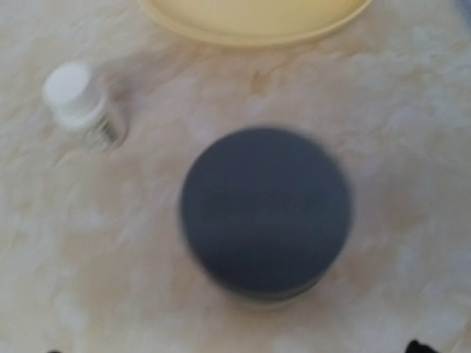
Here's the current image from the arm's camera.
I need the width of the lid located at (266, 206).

5.0 centimetres

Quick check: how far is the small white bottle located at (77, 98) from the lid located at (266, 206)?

13.6 centimetres

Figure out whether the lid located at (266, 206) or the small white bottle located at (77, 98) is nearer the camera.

the lid

